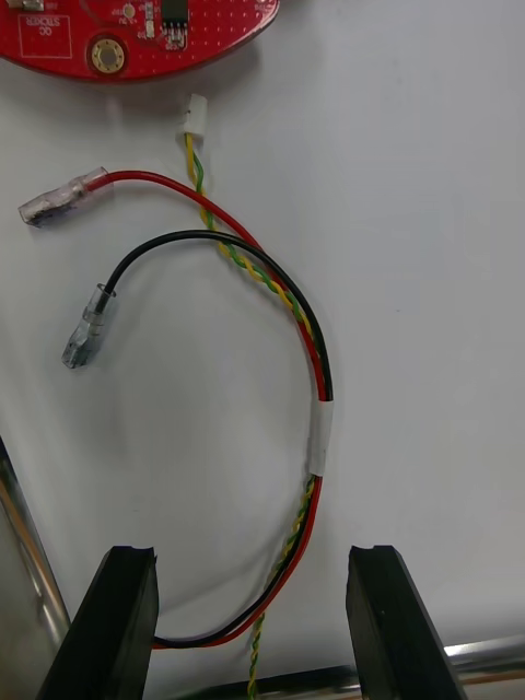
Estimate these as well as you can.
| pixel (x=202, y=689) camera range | 15.6 centimeters |
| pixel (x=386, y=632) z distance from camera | 7.8 centimeters |
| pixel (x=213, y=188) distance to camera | 10.3 centimeters |
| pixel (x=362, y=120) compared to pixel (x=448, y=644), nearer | pixel (x=362, y=120) |
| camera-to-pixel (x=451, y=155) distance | 10.4 centimeters |
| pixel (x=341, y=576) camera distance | 14.4 centimeters |
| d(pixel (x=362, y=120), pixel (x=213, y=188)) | 3.8 centimeters |
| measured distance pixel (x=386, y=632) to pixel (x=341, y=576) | 7.1 centimeters |
